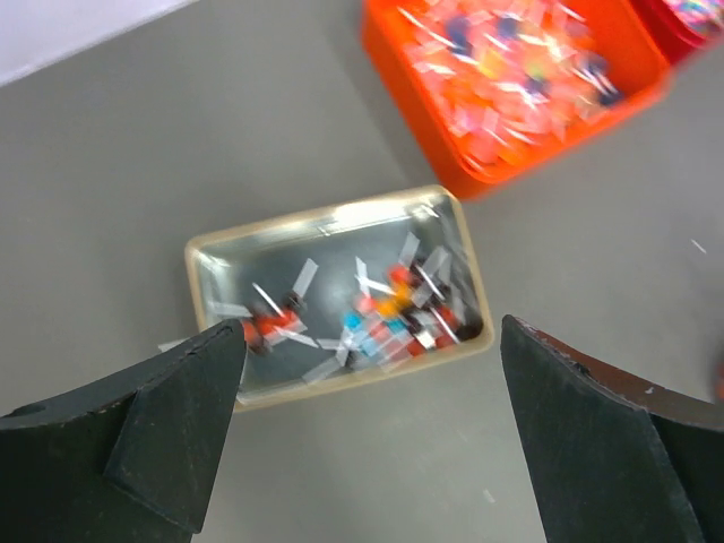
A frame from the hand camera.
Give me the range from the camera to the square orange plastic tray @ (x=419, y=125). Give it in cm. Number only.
35.2
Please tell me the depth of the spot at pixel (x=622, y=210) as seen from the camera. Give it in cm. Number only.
37.8
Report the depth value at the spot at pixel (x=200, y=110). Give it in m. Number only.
0.362
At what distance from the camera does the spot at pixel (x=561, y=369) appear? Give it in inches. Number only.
3.9
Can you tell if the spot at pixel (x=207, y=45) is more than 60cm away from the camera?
No
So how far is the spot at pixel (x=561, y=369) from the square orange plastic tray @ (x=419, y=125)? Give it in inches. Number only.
11.3
